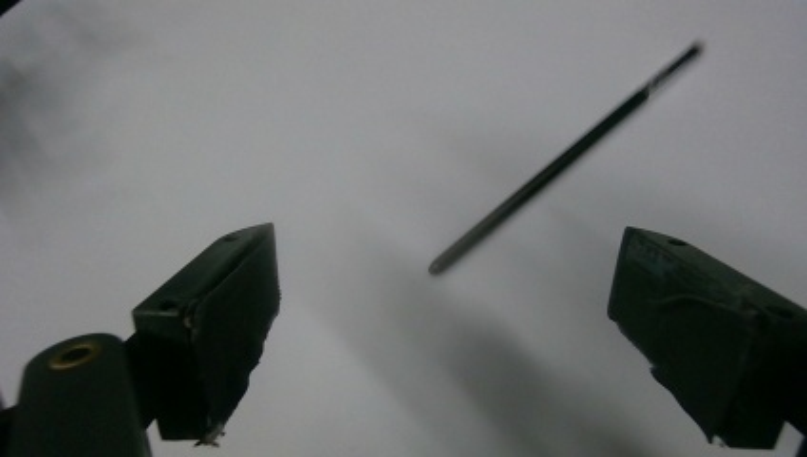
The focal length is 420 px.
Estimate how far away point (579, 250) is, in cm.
15.3
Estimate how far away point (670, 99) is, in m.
0.171
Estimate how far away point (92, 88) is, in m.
0.288
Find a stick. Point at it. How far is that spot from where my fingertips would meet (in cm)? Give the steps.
Where the fingertips would meet: pixel (435, 252), depth ~ 11.2 cm
Stick: pixel (560, 162), depth ~ 17.1 cm
Ahead = object depth - fingertip depth = 17.1 - 11.2 = 5.9 cm
Right of the fingertips ~ 5.6 cm
Down from the fingertips ~ -3.4 cm
Distance = sqrt(ahead**2 + right**2 + down**2) = sqrt(5.9**2 + 5.6**2 + (-3.4)**2) = 8.8 cm
